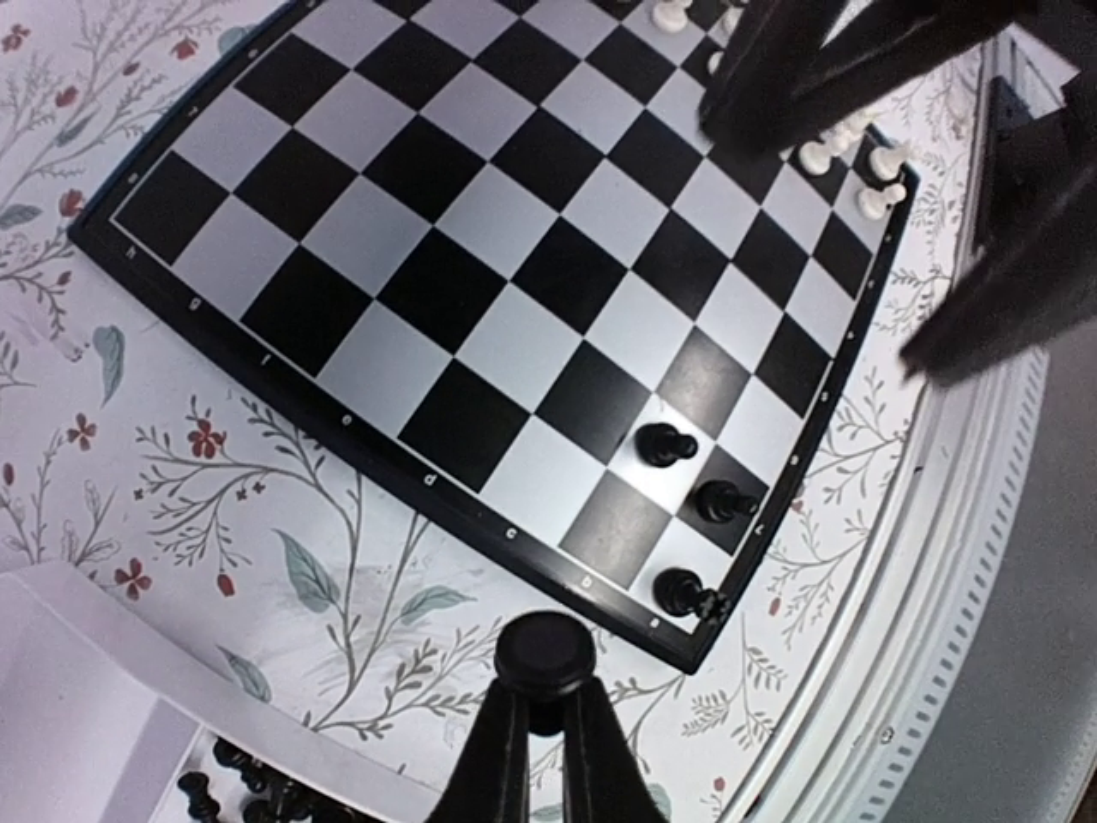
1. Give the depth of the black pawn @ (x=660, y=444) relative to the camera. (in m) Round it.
0.19 m or so.
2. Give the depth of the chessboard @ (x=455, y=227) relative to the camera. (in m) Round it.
0.19 m or so.
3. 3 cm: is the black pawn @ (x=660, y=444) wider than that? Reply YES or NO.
NO
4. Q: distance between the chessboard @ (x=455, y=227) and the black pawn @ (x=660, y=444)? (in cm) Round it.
About 10 cm.
